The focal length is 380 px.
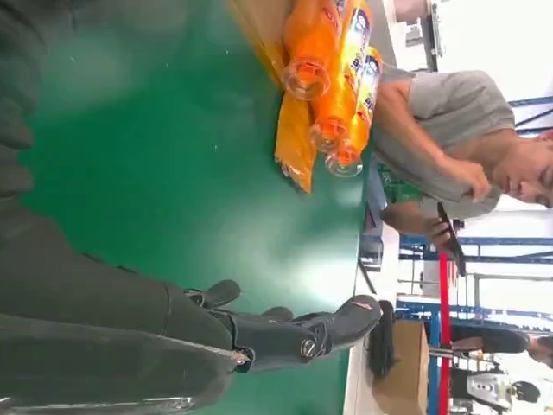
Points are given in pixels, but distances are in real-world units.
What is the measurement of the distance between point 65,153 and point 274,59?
1.085 feet

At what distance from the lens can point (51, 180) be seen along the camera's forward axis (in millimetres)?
225

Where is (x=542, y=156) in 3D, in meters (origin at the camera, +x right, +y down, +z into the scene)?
(0.527, -0.100, 0.717)

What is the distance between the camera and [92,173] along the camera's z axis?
250 mm

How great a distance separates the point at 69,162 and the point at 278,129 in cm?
30.3

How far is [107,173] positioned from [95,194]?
1.9 centimetres

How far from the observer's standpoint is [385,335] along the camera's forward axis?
883mm

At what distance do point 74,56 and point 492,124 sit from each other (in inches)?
33.87

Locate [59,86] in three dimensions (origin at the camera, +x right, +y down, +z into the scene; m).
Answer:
(-0.133, -0.074, 0.231)

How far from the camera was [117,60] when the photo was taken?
272 mm

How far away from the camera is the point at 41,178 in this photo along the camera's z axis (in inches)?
8.62

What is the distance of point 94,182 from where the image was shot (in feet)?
0.83

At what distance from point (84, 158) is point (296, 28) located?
1.134ft

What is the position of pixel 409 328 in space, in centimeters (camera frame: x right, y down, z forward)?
(36.5, 33.1, 100.0)

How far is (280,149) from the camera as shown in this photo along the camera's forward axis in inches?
19.41

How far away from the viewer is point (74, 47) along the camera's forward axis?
242 mm

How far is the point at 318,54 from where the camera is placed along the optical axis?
0.47 metres

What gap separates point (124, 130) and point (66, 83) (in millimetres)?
50
